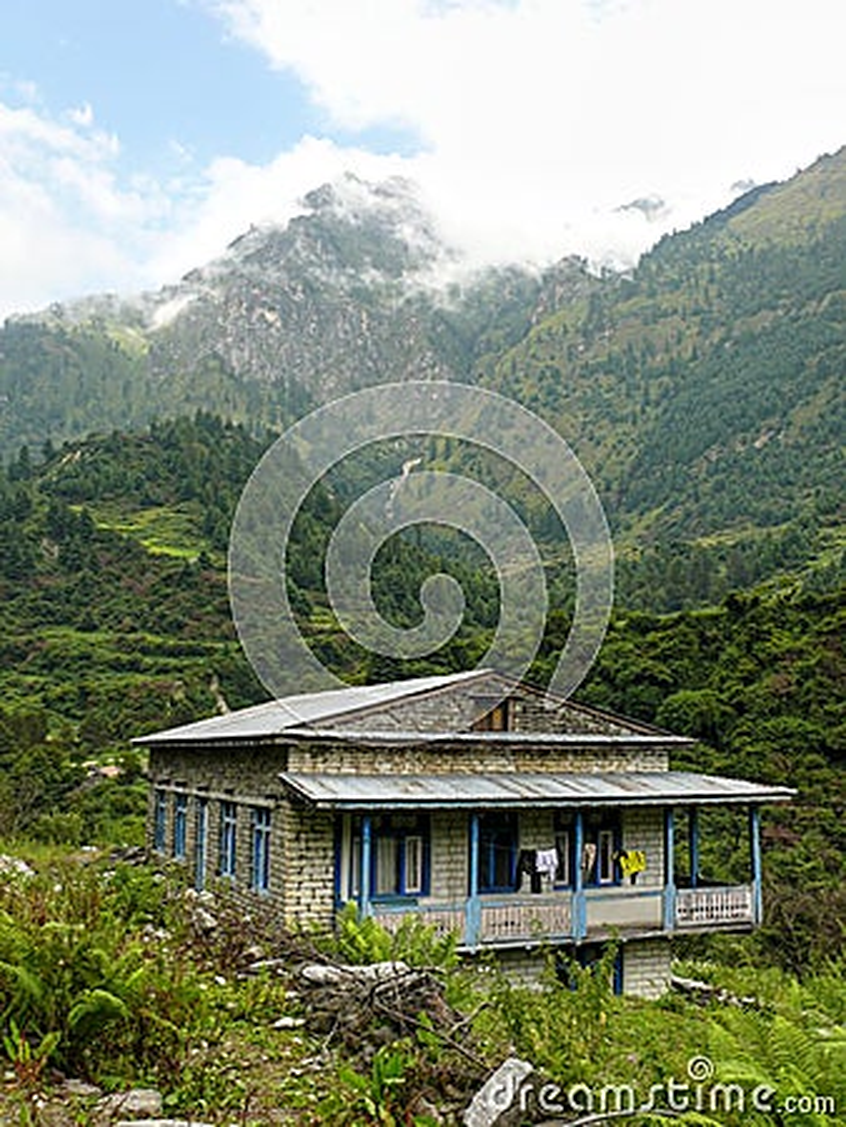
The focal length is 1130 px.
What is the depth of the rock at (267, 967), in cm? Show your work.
Edges: (248, 966), (285, 969)
True size ~ 32.5 cm
Size in pixels = sqrt((285 - 248)**2 + (969 - 966)**2) = 37 px
Depth = focal length * true size / size in pixels = 1130 * 32.5 / 37 = 992.6 cm
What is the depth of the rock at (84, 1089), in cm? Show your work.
Edges: (62, 1089), (100, 1089)
True size ~ 21.1 cm
Size in pixels = 100 - 62 = 38 px
Depth = focal length * true size / size in pixels = 1130 * 21.1 / 38 = 627.4 cm
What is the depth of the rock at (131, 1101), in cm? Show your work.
Edges: (99, 1103), (162, 1103)
True size ~ 33.3 cm
Size in pixels = 162 - 99 = 63 px
Depth = focal length * true size / size in pixels = 1130 * 33.3 / 63 = 597.3 cm
